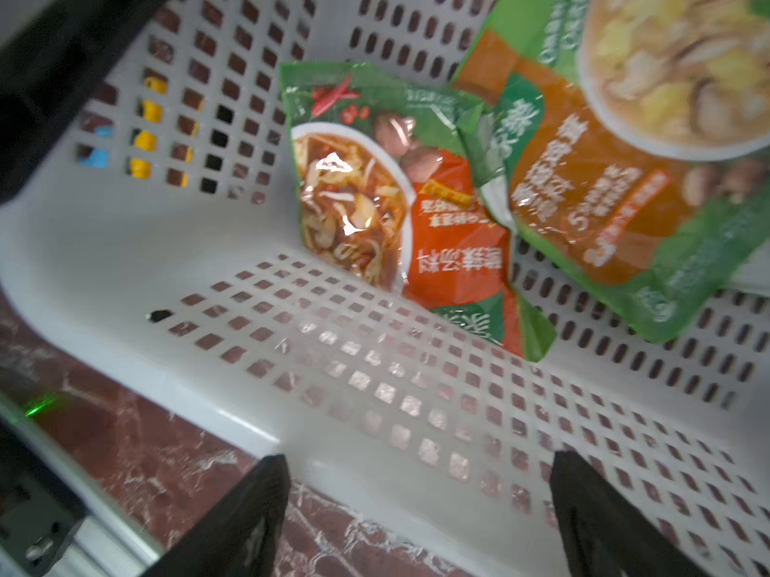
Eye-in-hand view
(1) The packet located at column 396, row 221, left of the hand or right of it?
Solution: left
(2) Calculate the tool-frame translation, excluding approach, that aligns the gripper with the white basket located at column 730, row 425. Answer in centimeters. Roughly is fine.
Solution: 16 cm right, 4 cm down
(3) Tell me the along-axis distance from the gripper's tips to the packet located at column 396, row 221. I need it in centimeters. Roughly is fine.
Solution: about 9 cm
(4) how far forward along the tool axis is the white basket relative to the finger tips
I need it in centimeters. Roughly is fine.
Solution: about 5 cm
